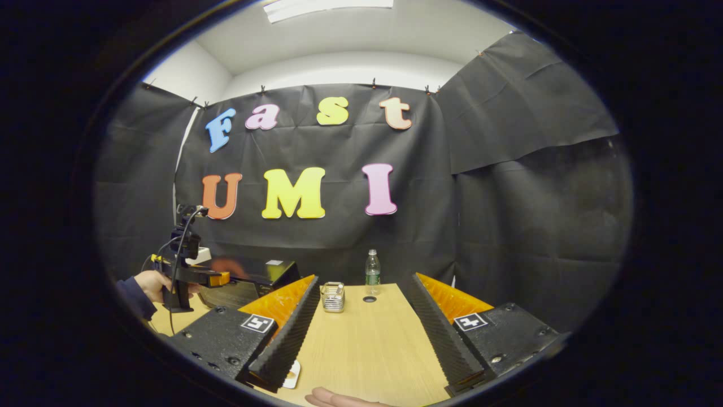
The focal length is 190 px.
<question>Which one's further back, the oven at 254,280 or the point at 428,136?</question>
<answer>the point at 428,136</answer>
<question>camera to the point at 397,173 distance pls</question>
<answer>95.4 cm</answer>
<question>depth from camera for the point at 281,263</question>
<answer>59.1 cm</answer>
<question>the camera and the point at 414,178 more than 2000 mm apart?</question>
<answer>no</answer>
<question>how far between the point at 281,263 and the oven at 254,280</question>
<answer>18.9 cm</answer>
